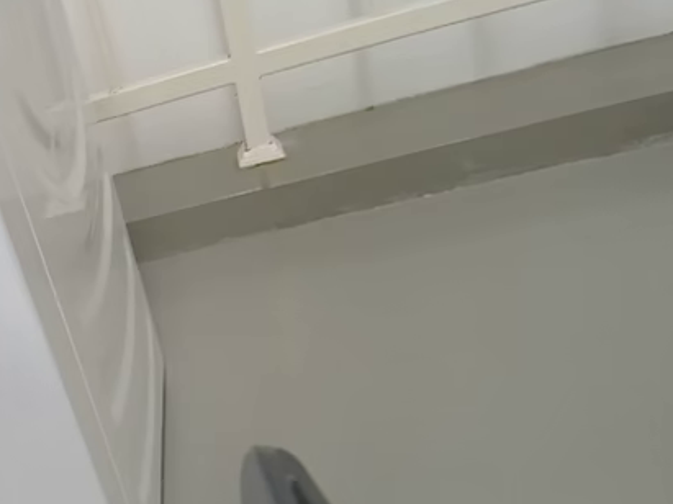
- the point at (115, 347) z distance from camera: 66 cm
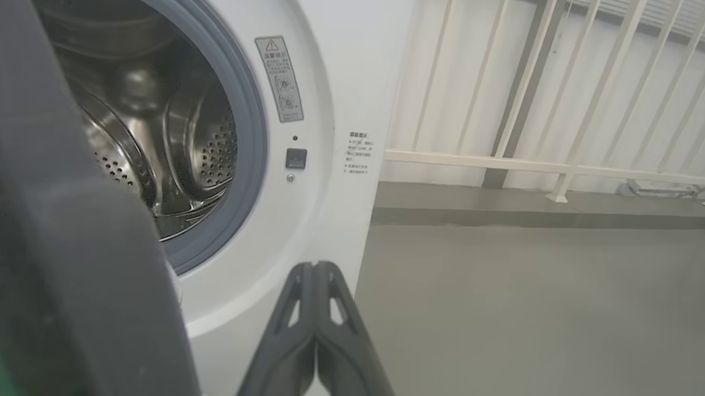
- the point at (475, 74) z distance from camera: 134 cm
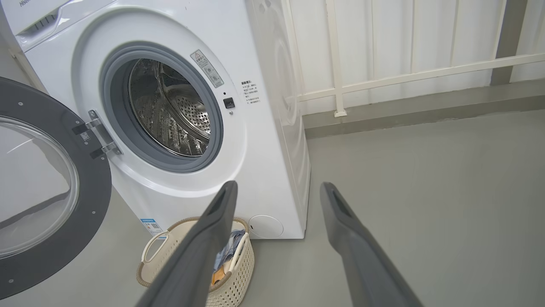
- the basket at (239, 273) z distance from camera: 48 cm
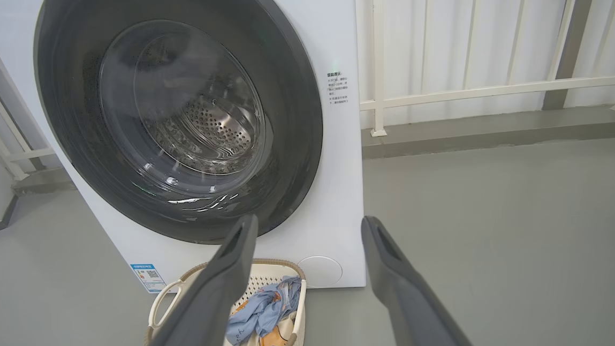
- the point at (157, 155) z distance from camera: 51 cm
